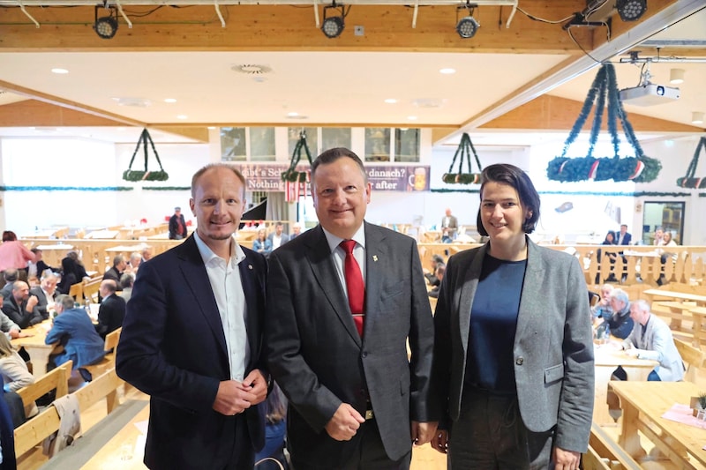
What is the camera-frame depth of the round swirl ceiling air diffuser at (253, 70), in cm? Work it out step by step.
Edges: (231, 69), (271, 69)
Actual size parallel to the image plane ≈ 37.6 cm
Size in the image = 271 − 231 = 40 px
Focal length ≈ 480 px
Distance = focal length × actual size / size in the image = 480 × 37.6 / 40 = 451.2 cm
